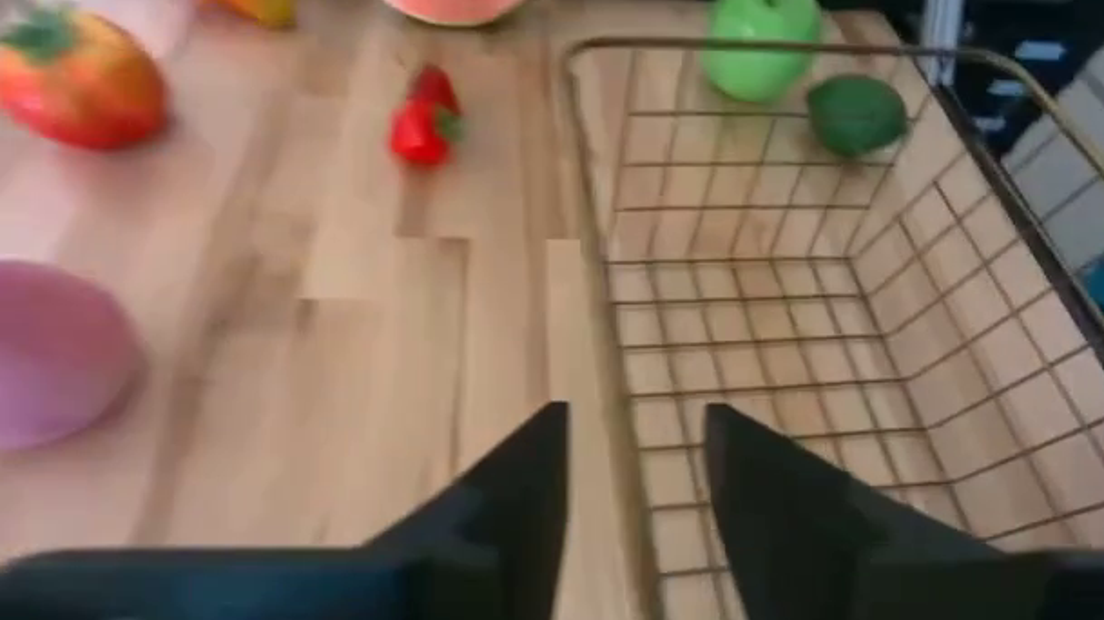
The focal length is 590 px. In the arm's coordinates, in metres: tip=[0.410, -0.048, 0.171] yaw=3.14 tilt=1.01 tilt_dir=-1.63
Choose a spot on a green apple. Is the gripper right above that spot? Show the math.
Green apple: pixel (755, 75)
Going straight down, the gripper lands at: (573, 614)
Offset right in the image ≈ 0.116 m
Offset up in the image ≈ 0.330 m
Image right, in the arm's axes = (cos(yaw), sin(yaw)) = (cos(3.14), sin(3.14)) = (-1.000, 0.002)
Image up, in the arm's axes = (-sin(yaw), cos(yaw)) = (-0.002, -1.000)
Move = offset right × image right + offset up × image up = 0.116 × (-1.000, 0.002) + 0.330 × (-0.002, -1.000) = (-0.117, -0.330) m
Goal = tip + move = (0.410, -0.048) + (-0.117, -0.330) = (0.293, -0.378) m
Length of the move = √((-0.117)² + (-0.330)²) = 0.350 m
Lined up (within 0.02 m)? 0.350 ≥ 0.02, so no
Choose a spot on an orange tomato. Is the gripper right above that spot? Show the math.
Orange tomato: pixel (82, 84)
Going straight down, the gripper lands at: (573, 614)
Offset right in the image ≈ -0.278 m
Offset up in the image ≈ 0.247 m
Image right, in the arm's axes = (cos(yaw), sin(yaw)) = (cos(3.14), sin(3.14)) = (-1.000, 0.002)
Image up, in the arm's axes = (-sin(yaw), cos(yaw)) = (-0.002, -1.000)
Move = offset right × image right + offset up × image up = -0.278 × (-1.000, 0.002) + 0.247 × (-0.002, -1.000) = (0.278, -0.248) m
Goal = tip + move = (0.410, -0.048) + (0.278, -0.248) = (0.688, -0.296) m
Length of the move = √(0.278² + (-0.248)²) = 0.373 m
Lined up (within 0.02 m)? 0.373 ≥ 0.02, so no
